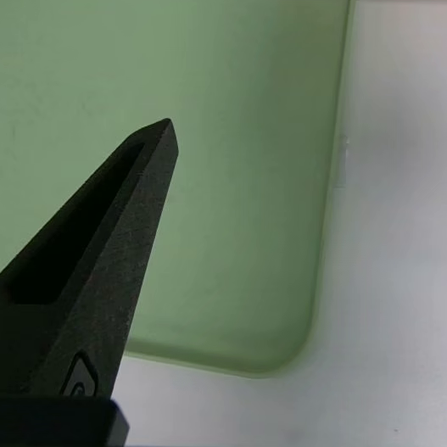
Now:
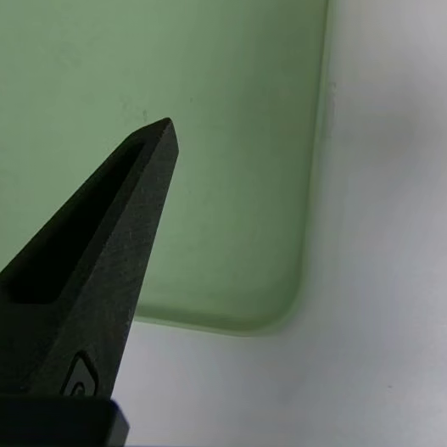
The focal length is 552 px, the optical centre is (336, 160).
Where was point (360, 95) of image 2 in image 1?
[372, 147]
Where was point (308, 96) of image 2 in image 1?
[322, 147]
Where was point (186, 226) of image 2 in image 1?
[203, 269]
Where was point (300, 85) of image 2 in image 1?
[315, 136]
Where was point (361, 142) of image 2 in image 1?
[373, 193]
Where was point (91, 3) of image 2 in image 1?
[117, 53]
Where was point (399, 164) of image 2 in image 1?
[409, 214]
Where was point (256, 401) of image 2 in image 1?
[268, 441]
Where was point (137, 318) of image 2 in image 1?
[155, 357]
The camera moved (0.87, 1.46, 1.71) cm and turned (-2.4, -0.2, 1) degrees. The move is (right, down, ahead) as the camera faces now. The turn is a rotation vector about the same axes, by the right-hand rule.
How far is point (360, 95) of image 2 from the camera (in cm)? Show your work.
Same point in image 1: (372, 147)
Lens distortion: small
With the camera's turn undone = (372, 147) rotated by (2.4, 0.2, -1) degrees = (374, 123)
Disparity in y = 123 - 95 = 28 px
Pixels from centre = 123 - 160 = -37 px
Depth = (focal length * move down - pixels from centre * move ahead) / disparity = (552 * 1.46 - (-37) * 1.71) / 28 = (805.92 - (-63.27)) / 28 = 869.19 / 28 = 31.0 cm
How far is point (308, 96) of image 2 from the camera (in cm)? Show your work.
Same point in image 1: (322, 147)
Lens distortion: small
With the camera's turn undone = (322, 147) rotated by (2.4, 0.2, -1) degrees = (323, 124)
Disparity in y = 124 - 96 = 28 px
Pixels from centre = 124 - 160 = -36 px
Depth = (focal length * move down - pixels from centre * move ahead) / disparity = (552 * 1.46 - (-36) * 1.71) / 28 = (805.92 - (-61.56)) / 28 = 867.48 / 28 = 31.0 cm
